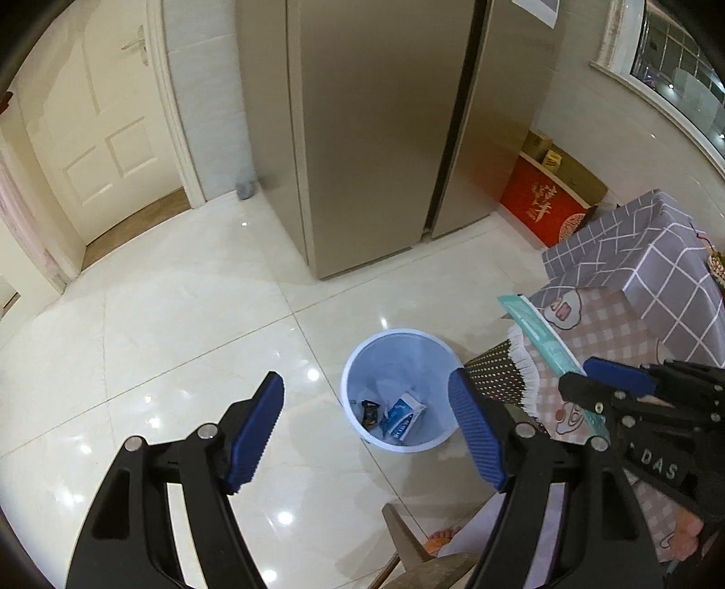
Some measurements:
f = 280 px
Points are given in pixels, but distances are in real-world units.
**Estimate the distance that separates pixel <372, 422> and pixel <195, 376>.**
Around 53.8 cm.

**Estimate the distance that separates pixel <500, 367> and pixel <411, 261>.**
Around 64.6 cm.

**Estimate the distance that separates pixel <364, 221> and pixel <466, 520>.**
Around 88.9 cm.

